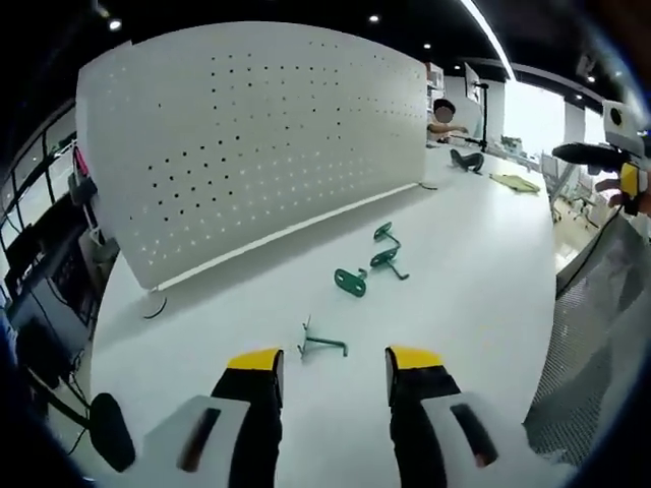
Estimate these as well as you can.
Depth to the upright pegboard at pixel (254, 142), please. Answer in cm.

About 26.8 cm.

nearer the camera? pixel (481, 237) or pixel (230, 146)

Pixel (230, 146), it seems.

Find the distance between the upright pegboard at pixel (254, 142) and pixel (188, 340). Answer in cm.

Around 27.4 cm.

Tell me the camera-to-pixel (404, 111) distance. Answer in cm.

Depth: 41.3 cm.

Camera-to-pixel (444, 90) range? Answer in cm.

Maybe 337.8 cm.

